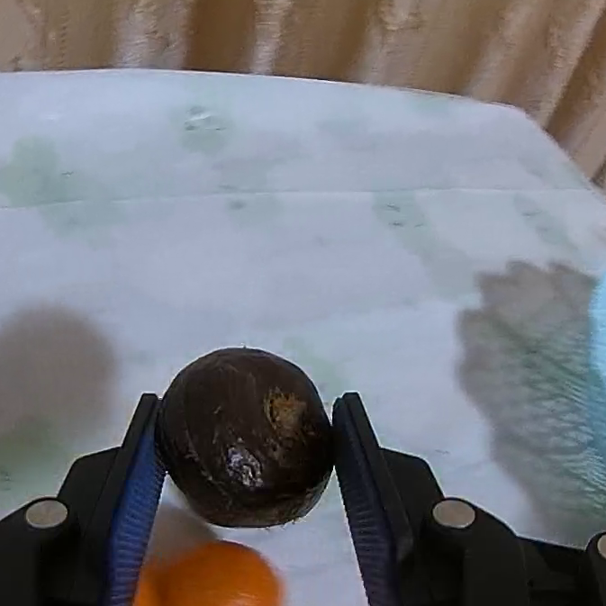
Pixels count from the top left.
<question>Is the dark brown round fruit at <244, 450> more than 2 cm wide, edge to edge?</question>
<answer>Yes.</answer>
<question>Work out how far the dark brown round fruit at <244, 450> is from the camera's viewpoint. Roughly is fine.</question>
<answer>10 cm.</answer>
